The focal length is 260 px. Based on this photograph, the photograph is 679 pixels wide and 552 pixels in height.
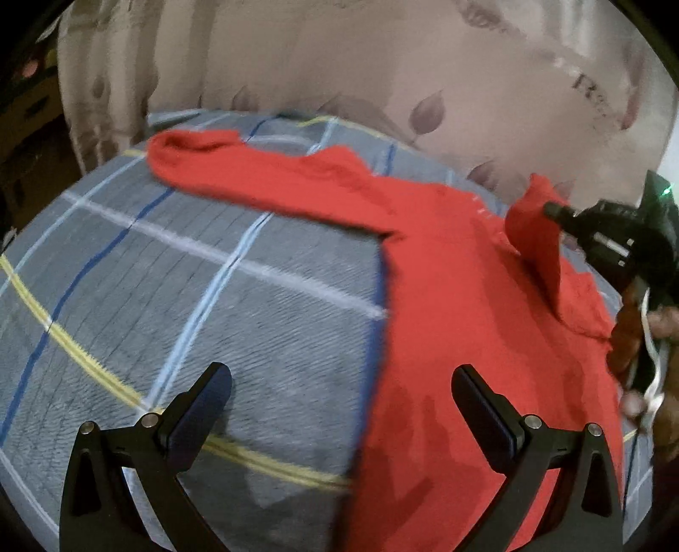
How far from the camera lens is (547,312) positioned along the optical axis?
0.734 ft

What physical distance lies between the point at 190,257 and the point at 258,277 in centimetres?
5.2

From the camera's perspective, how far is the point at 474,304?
0.200 metres

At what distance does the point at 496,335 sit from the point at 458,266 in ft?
0.246

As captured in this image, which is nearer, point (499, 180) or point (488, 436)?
point (488, 436)

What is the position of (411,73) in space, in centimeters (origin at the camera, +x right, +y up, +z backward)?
(11.0, 32.9, -29.3)

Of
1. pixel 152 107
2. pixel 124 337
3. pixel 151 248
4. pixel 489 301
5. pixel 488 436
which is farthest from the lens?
pixel 152 107

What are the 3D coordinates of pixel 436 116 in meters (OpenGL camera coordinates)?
(0.159, 0.279, -0.342)

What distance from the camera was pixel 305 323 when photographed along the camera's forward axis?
15.1cm

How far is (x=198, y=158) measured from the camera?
0.719 feet

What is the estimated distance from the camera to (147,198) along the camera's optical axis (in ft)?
0.597

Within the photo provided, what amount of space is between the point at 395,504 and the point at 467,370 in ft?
0.247

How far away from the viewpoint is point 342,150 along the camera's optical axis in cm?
26.6

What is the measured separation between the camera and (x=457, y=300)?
0.642 feet

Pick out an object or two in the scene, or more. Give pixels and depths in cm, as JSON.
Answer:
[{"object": "grey plaid bed cover", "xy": [191, 297], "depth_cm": 13.9}, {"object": "sleeve", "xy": [539, 246], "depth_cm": 20.8}, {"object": "red sweater", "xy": [458, 297], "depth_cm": 19.9}]

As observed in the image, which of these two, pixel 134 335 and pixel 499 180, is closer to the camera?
pixel 134 335

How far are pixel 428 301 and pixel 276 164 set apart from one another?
207 millimetres

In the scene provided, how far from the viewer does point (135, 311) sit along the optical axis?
12.0cm
